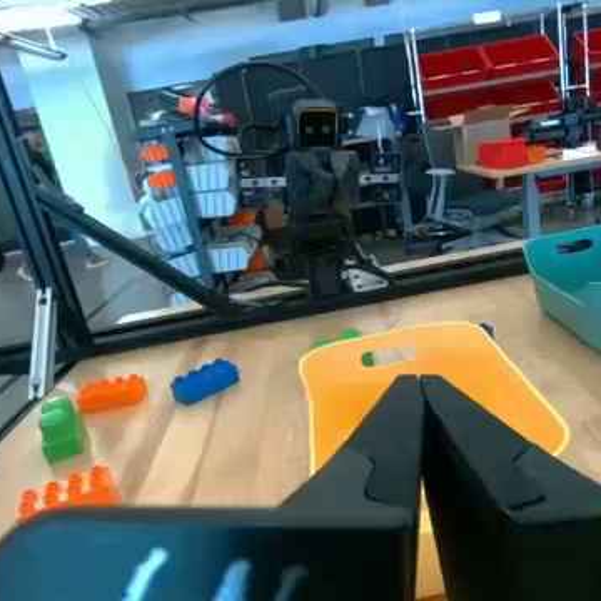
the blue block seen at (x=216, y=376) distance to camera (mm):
553
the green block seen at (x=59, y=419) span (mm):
56
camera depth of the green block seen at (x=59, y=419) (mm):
475
